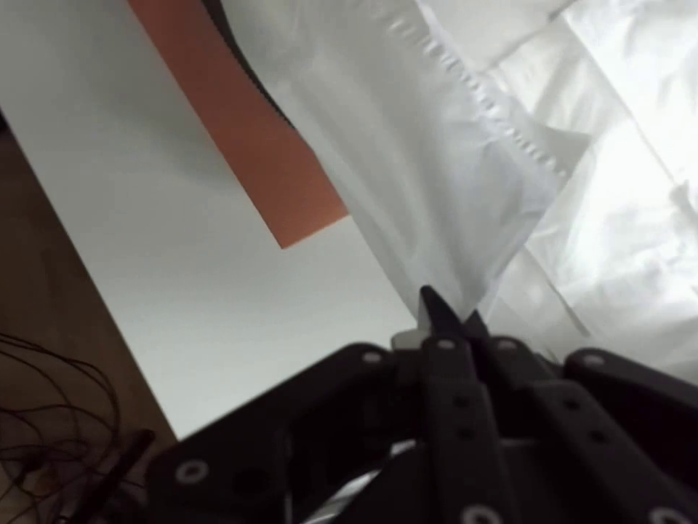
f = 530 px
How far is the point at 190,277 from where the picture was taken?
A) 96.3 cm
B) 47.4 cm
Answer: B
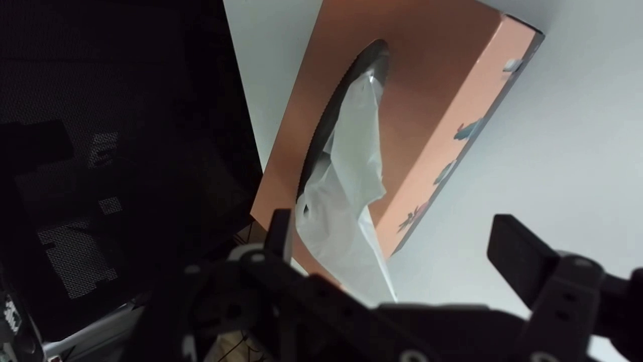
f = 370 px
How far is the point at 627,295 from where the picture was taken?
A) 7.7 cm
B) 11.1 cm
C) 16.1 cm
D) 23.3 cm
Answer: B
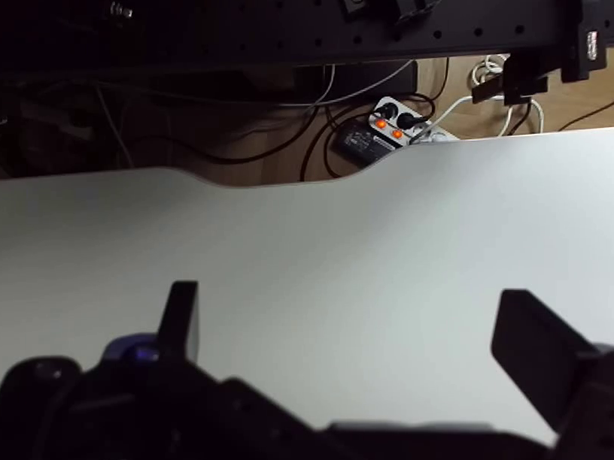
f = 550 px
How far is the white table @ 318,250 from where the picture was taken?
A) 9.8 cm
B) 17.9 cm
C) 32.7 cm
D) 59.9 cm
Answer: D
